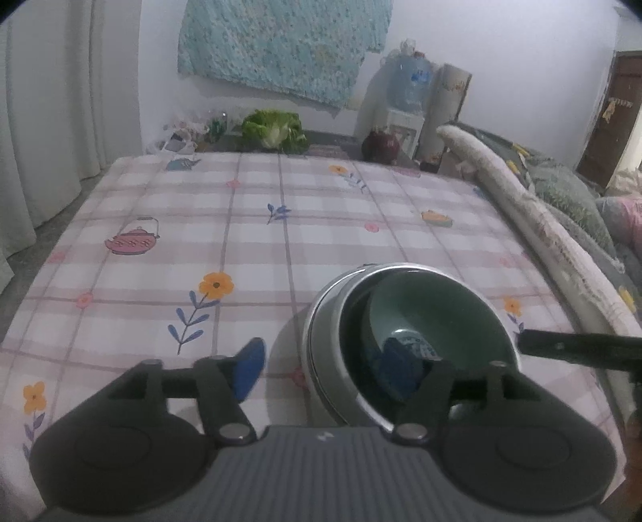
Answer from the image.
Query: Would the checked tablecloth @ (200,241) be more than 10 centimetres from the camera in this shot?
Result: yes
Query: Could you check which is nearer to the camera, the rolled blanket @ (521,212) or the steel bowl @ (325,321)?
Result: steel bowl
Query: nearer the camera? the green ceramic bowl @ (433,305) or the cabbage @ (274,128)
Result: green ceramic bowl
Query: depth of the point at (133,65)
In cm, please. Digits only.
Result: 102.7
